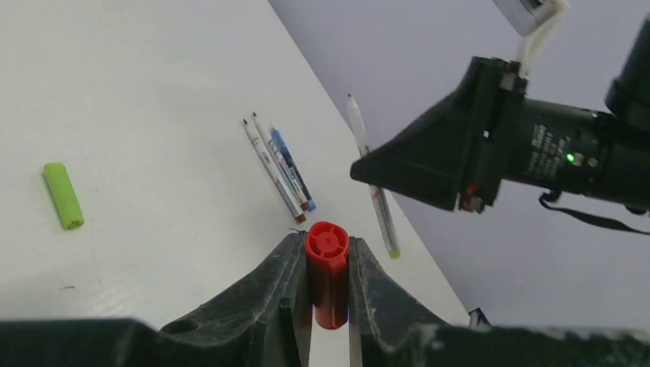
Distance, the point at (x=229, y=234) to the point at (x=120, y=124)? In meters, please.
0.123 m or so.
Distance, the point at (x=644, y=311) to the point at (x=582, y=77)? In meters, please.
0.384 m or so.
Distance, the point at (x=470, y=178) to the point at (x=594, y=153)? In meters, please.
0.074 m or so.
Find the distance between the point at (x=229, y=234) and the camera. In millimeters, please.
384 mm, roughly.
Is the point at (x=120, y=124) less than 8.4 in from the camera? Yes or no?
no
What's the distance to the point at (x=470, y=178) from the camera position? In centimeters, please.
Roughly 28.4 cm from the viewpoint.
